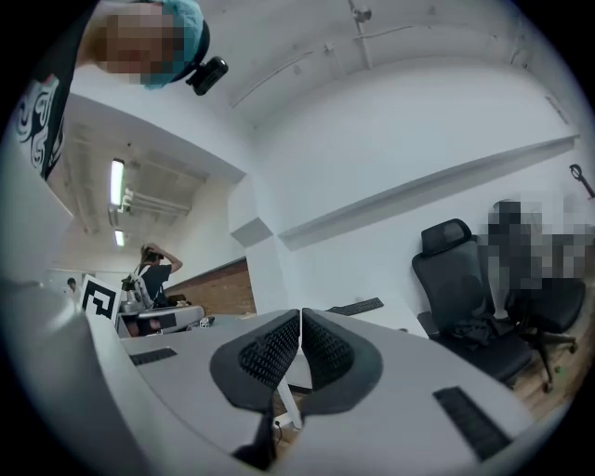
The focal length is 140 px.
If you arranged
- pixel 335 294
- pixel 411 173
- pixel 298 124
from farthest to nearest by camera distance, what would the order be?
pixel 298 124
pixel 335 294
pixel 411 173

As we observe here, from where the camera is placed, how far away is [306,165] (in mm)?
1213

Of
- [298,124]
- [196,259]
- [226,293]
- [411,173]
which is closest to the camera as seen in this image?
[411,173]

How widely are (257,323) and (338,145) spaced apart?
1382 mm

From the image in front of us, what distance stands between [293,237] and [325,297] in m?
0.640

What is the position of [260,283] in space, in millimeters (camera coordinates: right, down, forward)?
(-370, 424, 1282)

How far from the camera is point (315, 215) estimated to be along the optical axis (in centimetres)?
111.5

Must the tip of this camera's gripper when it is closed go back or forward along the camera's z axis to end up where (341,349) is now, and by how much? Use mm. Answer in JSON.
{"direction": "back", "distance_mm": 49}

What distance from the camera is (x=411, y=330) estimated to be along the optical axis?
17.36 inches

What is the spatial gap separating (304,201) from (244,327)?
3.835 feet

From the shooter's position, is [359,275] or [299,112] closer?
[359,275]

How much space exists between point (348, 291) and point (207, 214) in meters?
2.352

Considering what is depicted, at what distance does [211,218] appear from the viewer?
2.020m

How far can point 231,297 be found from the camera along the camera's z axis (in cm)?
182.8

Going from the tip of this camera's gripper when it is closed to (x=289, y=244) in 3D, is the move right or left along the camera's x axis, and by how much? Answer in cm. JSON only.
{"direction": "left", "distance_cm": 9.3}

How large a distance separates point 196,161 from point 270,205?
80.9 cm

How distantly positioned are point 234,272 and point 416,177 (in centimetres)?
221.0

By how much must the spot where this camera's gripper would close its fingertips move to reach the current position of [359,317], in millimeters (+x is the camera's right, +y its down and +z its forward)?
(380, 441, 671)

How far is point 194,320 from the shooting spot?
153mm

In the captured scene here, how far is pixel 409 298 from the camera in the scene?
0.847 m

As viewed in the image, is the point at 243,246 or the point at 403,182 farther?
the point at 243,246

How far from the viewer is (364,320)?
28.20 inches

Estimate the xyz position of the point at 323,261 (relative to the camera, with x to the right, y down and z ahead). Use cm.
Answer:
(21.2, 20.2, 120.7)

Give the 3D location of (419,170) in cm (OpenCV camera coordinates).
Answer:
(85.4, -48.4, 76.4)

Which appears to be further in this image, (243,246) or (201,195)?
(201,195)

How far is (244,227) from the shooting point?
4.110ft

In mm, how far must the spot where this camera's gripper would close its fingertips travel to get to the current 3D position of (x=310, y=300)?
1236
